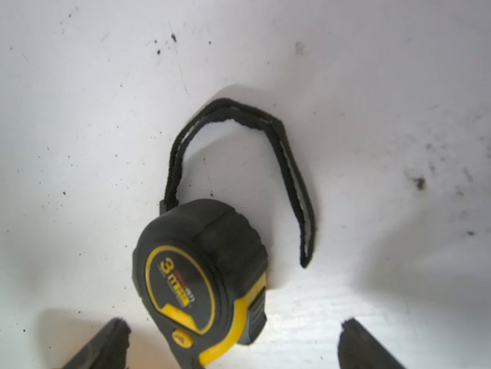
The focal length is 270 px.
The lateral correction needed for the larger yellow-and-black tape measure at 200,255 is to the left.
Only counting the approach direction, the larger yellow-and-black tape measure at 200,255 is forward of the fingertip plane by 1.7 cm.
